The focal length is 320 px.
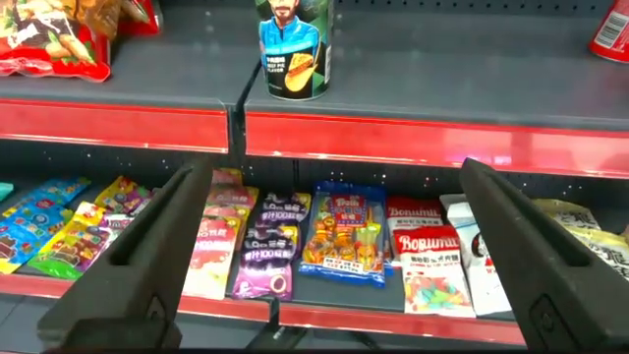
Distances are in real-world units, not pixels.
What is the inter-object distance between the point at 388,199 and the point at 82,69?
23.86 inches

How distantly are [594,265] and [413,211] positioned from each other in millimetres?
643

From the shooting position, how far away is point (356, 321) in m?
0.582

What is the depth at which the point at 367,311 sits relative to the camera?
0.575 m

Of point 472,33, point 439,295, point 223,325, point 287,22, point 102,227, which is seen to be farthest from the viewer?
point 223,325

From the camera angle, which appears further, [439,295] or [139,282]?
[439,295]

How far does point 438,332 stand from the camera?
586mm

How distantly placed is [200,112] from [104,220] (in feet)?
1.795

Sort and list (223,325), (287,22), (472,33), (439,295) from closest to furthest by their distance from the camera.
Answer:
(287,22) → (472,33) → (439,295) → (223,325)

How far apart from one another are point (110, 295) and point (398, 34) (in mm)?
448

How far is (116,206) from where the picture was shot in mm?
724

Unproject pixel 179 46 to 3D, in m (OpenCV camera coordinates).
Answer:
(-0.168, -0.173, 0.400)

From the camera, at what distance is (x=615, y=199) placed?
72.3 centimetres

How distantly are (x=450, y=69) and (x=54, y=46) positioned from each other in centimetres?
42.6

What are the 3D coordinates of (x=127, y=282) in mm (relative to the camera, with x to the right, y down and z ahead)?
(-42, 22, 72)

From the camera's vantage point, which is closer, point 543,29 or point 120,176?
point 543,29

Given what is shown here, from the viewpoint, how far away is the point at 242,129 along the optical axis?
0.311 meters

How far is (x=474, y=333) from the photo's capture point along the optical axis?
1.908 ft

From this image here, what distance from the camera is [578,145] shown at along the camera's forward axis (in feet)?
0.904

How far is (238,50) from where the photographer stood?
1.272ft

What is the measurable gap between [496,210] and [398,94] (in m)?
0.227

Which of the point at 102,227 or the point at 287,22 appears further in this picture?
the point at 102,227

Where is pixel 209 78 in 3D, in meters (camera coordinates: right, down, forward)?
(-0.109, -0.112, 0.336)
